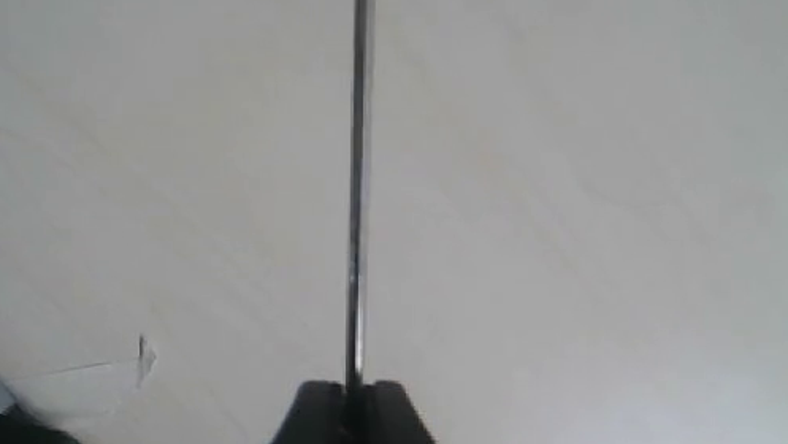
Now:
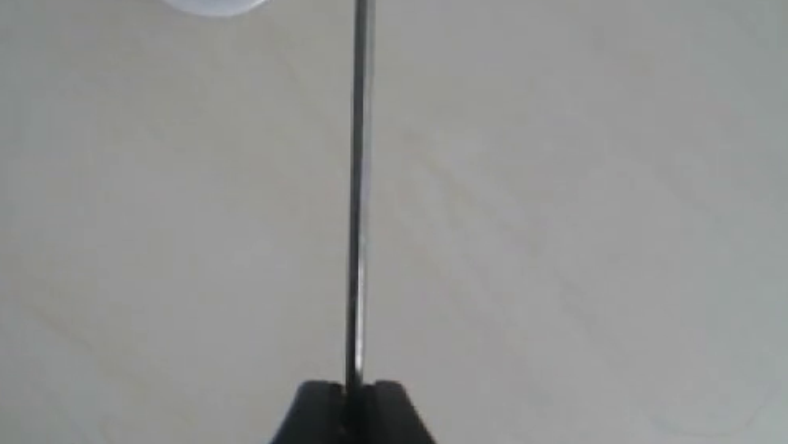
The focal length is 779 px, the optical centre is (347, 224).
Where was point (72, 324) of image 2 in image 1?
out of view
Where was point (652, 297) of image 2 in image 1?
[594, 52]
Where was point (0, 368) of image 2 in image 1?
out of view
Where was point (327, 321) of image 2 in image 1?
[252, 41]
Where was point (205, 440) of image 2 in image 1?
[108, 160]
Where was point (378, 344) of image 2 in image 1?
[305, 74]
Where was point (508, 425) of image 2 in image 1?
[434, 175]
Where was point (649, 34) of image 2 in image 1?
out of view
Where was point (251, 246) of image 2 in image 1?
out of view
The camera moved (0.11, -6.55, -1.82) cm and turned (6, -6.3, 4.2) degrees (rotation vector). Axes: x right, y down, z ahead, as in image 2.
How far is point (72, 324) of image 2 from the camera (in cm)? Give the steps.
In image 1: out of view, so can't triangulate
Estimated depth ≈ 27.3 cm
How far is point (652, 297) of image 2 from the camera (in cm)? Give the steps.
In image 1: (594, 52)
Lens distortion: small
Corrected for the turn = (594, 52) rotated by (-6, 6.3, -4.2) degrees = (675, 110)
Parallax in y = 110 - 297 = -187 px
Pixels from centre = 110 - 224 = -114 px
Depth = (focal length × move down - pixels from centre × move ahead) / parallax = (779 × (-6.55) - (-114) × (-1.82)) / (-187) = (-5102.45 - 207.48) / (-187) = -5309.93 / (-187) = 28.4 cm
